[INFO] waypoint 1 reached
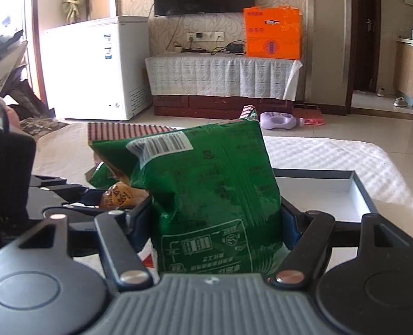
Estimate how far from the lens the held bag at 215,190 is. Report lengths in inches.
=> The held bag at 215,190 sits about 4.3 inches away.
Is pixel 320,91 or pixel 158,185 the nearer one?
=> Closer: pixel 158,185
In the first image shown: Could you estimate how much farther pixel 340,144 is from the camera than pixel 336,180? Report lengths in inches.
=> My estimate is 6.9 inches.
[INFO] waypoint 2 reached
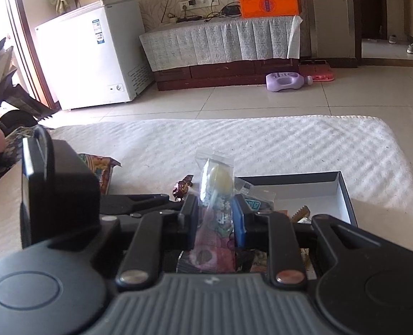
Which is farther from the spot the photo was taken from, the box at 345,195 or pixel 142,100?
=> Pixel 142,100 sits farther back.
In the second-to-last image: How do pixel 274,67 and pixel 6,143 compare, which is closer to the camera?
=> Pixel 6,143 is closer.
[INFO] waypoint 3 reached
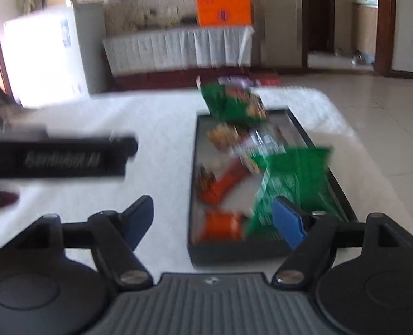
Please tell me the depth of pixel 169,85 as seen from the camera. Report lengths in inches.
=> 83.6 inches.
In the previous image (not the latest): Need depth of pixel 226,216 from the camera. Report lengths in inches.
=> 5.0 inches.
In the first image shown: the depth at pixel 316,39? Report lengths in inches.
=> About 76.8 inches.
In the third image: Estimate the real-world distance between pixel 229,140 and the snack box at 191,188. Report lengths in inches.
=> Straight line: 4.7 inches.
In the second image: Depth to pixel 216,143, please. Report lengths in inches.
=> Pixel 216,143 sits about 20.2 inches away.
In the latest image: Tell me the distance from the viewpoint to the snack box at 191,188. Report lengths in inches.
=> Depth: 12.5 inches.
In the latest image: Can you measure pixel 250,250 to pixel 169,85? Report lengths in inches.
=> Around 81.2 inches, point to point.
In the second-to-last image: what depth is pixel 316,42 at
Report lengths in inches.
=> Estimated at 74.8 inches.
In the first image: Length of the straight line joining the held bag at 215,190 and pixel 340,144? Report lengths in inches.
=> ~22.6 inches
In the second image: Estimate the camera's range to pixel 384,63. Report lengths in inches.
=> Looks like 74.8 inches.
